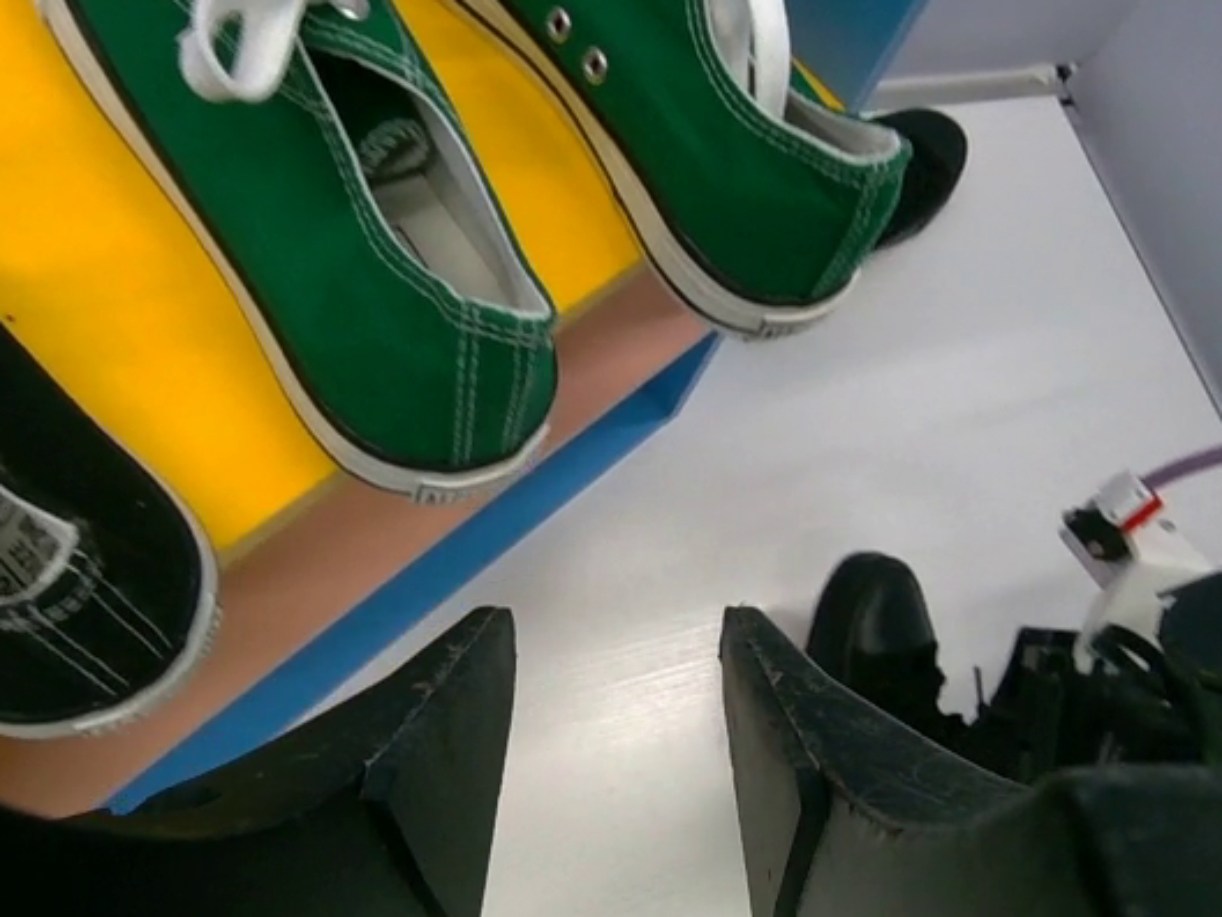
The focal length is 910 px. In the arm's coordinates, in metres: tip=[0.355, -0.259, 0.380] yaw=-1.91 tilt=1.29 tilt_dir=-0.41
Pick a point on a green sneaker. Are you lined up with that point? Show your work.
Green sneaker: pixel (346, 209)
Spot straight below the gripper: (483, 807)
Gap right in the image ≈ -0.058 m
Gap up in the image ≈ 0.106 m
Image right, in the arm's axes = (cos(yaw), sin(yaw)) = (cos(-1.91), sin(-1.91)) = (-0.333, -0.943)
Image up, in the arm's axes = (-sin(yaw), cos(yaw)) = (0.943, -0.333)
Move = gap right × image right + gap up × image up = -0.058 × (-0.333, -0.943) + 0.106 × (0.943, -0.333) = (0.119, 0.019) m
Target = tip + move = (0.355, -0.259) + (0.119, 0.019) = (0.474, -0.240) m
Distance to move = √(0.119² + 0.019²) = 0.121 m
Lined up (within 0.02 m)? 0.121 ≥ 0.02, so no
